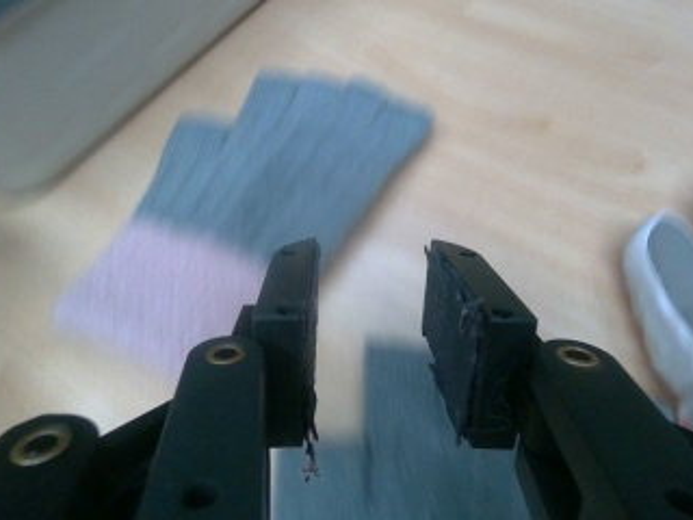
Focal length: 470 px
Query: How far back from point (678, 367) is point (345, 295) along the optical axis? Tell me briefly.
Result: In this image, point (345, 295) is behind point (678, 367) by roughly 39 mm.
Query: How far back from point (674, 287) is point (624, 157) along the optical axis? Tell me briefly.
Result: In this image, point (624, 157) is behind point (674, 287) by roughly 51 mm.
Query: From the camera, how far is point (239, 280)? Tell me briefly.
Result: Point (239, 280) lies at roughly 171 mm from the camera.
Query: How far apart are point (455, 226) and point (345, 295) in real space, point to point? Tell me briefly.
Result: The direct distance between point (455, 226) and point (345, 295) works out to 54 mm.
